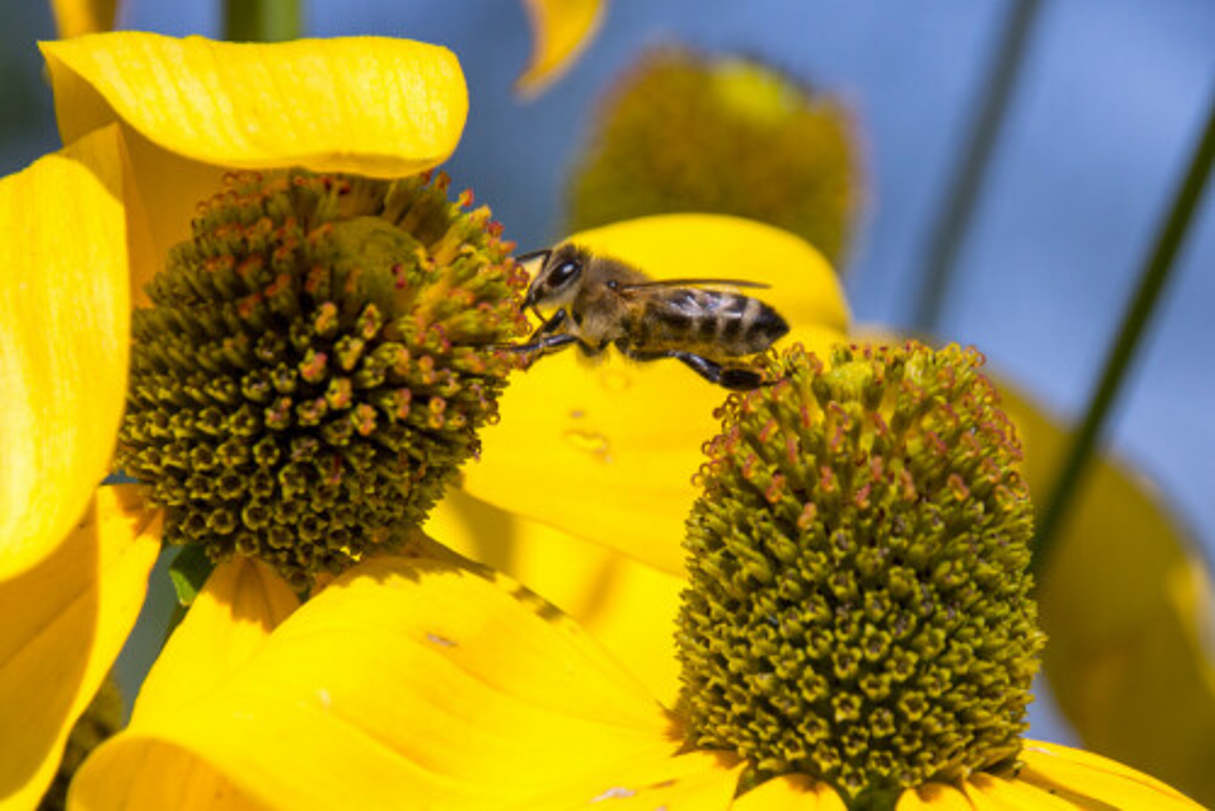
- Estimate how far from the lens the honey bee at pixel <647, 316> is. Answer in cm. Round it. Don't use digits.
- Thirteen centimetres.
